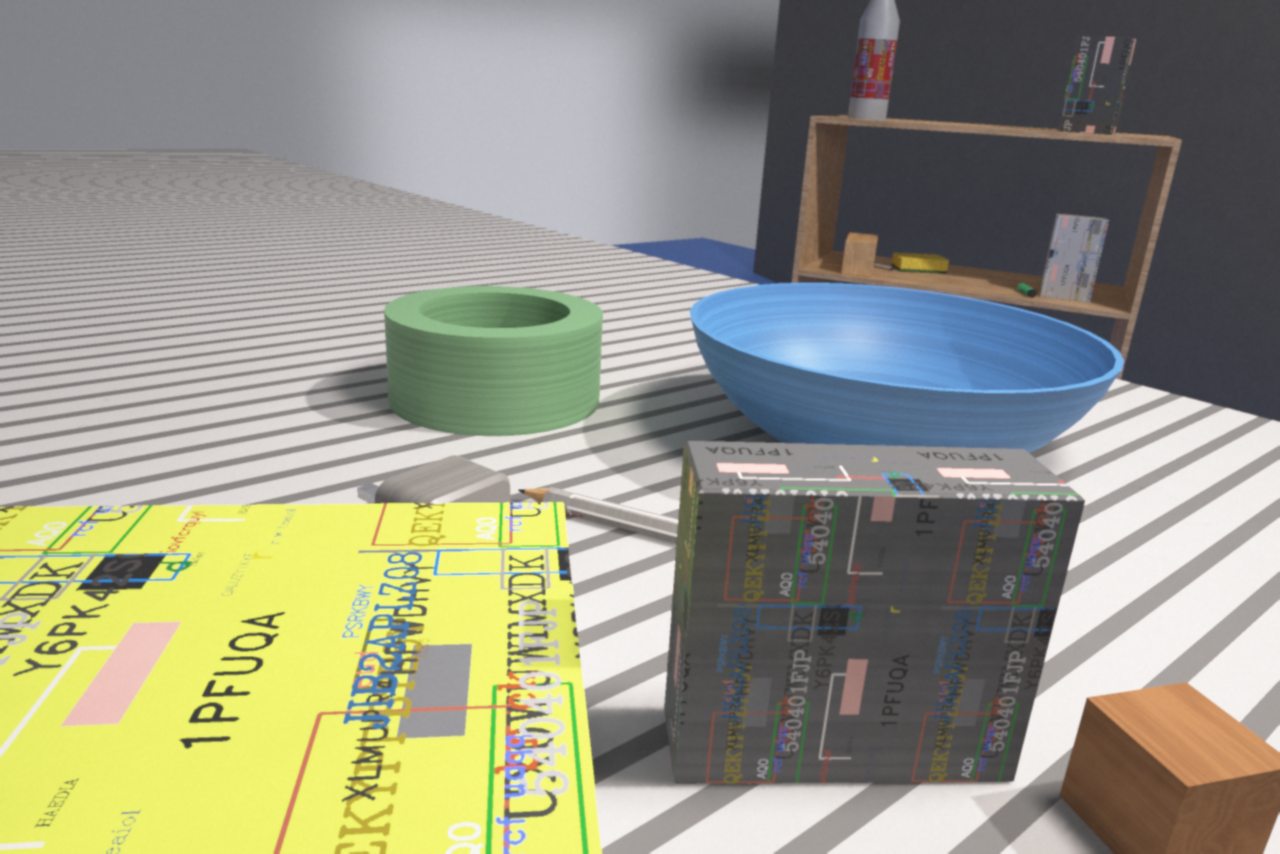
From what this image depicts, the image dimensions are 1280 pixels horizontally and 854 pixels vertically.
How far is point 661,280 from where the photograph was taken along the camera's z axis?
783mm

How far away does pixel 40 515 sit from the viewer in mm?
255

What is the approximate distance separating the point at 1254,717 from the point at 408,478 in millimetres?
270

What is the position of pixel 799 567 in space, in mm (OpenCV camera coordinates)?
(35, 31, 196)

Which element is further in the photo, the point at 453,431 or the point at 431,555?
the point at 453,431

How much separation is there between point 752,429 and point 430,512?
0.216m

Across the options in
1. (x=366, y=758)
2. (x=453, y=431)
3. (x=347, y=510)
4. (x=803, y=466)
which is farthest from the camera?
(x=453, y=431)

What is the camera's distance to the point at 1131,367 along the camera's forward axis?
2867 mm

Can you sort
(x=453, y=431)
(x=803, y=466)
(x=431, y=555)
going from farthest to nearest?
(x=453, y=431), (x=431, y=555), (x=803, y=466)

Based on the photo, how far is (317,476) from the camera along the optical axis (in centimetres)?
36.9

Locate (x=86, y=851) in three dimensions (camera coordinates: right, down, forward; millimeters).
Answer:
(-92, 70, 148)

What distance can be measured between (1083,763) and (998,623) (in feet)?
0.137

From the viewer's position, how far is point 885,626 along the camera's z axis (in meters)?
0.203

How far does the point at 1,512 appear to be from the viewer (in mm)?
255

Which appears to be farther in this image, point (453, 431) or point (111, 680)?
point (453, 431)

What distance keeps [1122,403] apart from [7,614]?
20.97 inches

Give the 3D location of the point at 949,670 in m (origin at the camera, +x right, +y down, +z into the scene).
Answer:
(0.072, 0.057, 0.208)

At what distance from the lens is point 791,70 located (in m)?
4.676

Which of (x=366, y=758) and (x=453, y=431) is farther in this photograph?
(x=453, y=431)

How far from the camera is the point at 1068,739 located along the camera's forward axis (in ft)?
0.784

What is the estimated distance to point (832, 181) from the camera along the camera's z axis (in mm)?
2040

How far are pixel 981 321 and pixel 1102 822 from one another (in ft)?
1.061

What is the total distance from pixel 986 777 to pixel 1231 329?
9.340 feet
